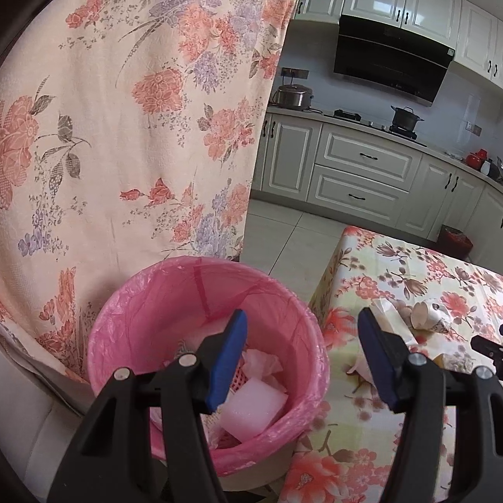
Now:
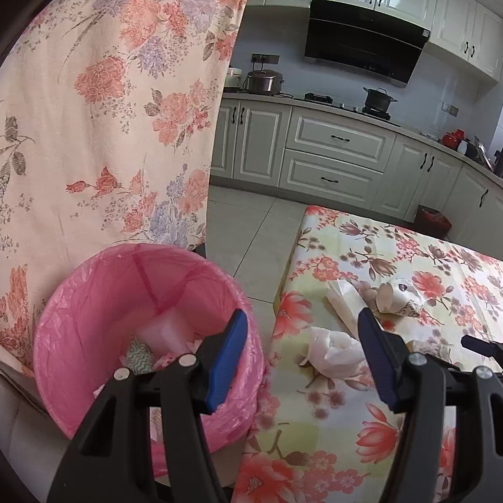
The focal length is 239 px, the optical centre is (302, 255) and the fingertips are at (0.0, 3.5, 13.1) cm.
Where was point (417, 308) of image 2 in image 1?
[447, 326]
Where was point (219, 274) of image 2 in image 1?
[284, 290]
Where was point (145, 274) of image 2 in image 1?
[202, 285]
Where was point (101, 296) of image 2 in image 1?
[154, 304]
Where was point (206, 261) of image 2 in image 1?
[271, 279]
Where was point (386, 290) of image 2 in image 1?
[420, 309]
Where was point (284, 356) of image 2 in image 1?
[333, 365]
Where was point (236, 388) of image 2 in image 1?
[309, 391]
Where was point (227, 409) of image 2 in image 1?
[303, 408]
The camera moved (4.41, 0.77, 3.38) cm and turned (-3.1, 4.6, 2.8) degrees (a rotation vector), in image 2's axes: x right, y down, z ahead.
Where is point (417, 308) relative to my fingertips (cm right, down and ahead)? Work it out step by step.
Same point in image 1: (447, 326)
Lens distortion: too large to triangulate
Depth by eye: about 30.2 cm
Right of the camera: about 16.1 cm
Down from the camera: about 7.5 cm
From the fingertips = (right, down, depth) - fingertips = (16.1, 7.5, 30.2) - (0.0, 3.5, 13.1) = (16.1, 4.0, 17.1) cm
Between the fingers? no
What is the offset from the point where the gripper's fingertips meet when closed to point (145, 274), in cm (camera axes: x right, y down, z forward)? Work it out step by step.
Same point in image 1: (202, 285)
Lens distortion: too large to triangulate
Depth by eye: about 25.7 cm
Right of the camera: about -20.1 cm
Down from the camera: about 2.4 cm
From the fingertips = (right, down, depth) - fingertips = (-20.1, 2.4, 25.7) - (0.0, 3.5, 13.1) = (-20.1, -1.1, 12.6) cm
Between the fingers? no
